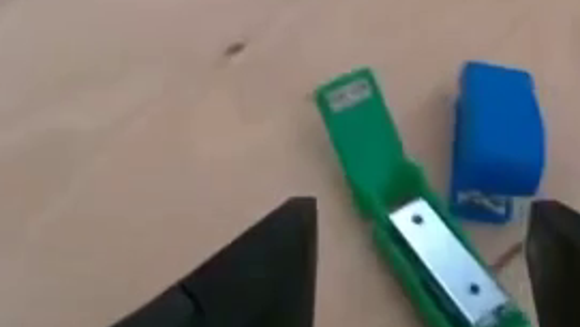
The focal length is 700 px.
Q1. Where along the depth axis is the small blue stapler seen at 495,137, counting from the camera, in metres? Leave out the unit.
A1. 0.154

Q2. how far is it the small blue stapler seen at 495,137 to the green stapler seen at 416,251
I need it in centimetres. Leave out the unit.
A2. 3.1

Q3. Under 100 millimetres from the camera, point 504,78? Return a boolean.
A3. false

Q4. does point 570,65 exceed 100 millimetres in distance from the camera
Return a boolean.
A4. true

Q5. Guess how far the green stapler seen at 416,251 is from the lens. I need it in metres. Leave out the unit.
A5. 0.155

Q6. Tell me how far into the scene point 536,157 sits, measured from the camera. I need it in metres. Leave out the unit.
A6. 0.152

